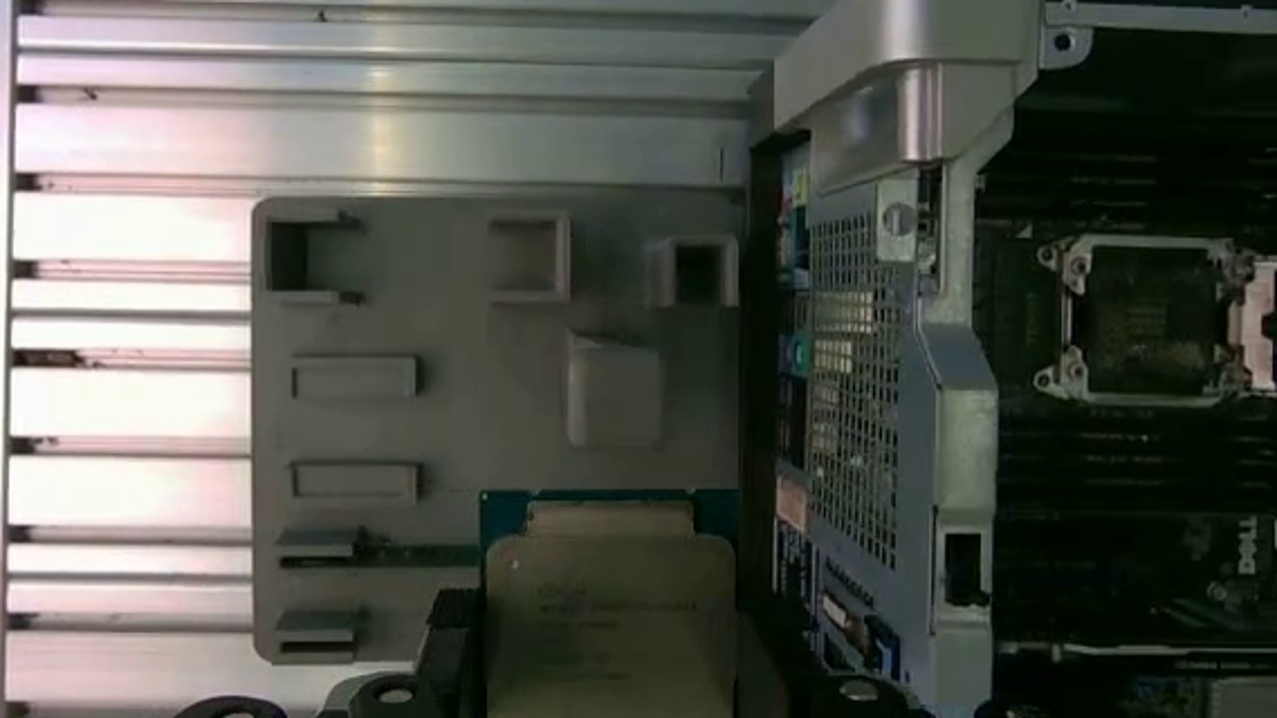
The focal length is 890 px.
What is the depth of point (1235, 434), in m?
0.39
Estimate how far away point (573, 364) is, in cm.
26.3
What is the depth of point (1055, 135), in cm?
39.2
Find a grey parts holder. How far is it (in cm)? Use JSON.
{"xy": [456, 351], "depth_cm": 39.5}
